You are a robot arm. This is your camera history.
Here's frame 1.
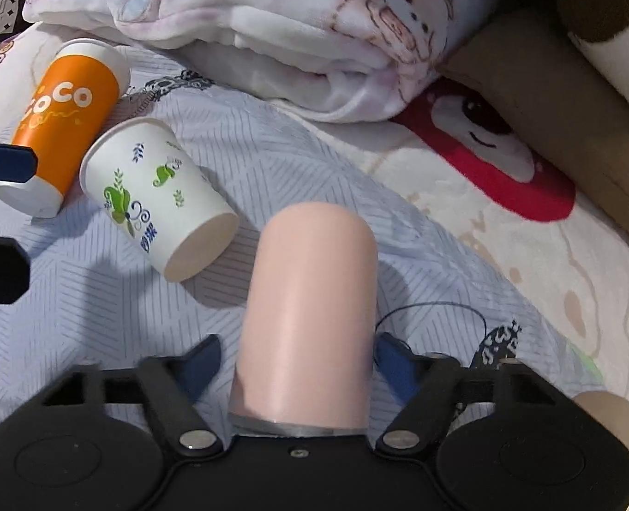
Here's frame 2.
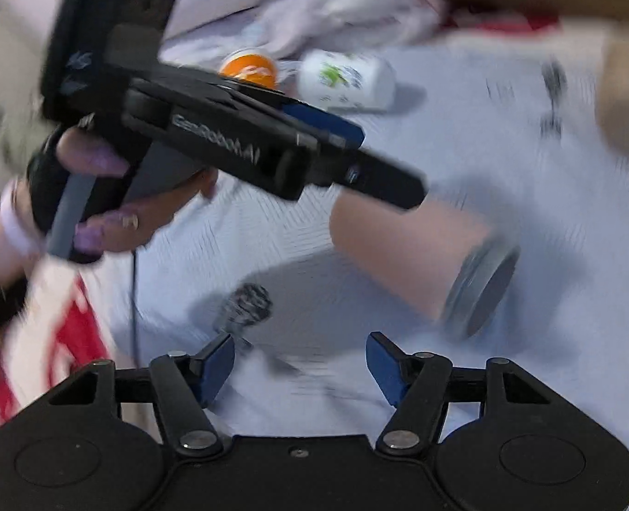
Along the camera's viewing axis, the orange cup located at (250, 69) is 14.6 inches out.
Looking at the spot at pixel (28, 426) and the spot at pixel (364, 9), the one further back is the spot at pixel (364, 9).
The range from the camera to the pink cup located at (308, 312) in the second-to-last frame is 4.7 inches.
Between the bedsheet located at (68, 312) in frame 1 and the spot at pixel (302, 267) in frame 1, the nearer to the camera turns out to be the spot at pixel (302, 267) in frame 1.
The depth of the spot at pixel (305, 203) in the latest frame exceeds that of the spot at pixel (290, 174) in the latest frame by 7.7 inches.
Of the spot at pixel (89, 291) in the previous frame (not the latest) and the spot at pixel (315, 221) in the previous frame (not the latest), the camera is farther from the spot at pixel (89, 291) in the previous frame (not the latest).
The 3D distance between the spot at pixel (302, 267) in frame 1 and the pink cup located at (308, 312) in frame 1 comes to 0.7 inches.
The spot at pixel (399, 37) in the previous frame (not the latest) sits 7.2 inches from the camera.
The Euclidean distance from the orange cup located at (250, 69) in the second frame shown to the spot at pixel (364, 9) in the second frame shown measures 6.4 inches.
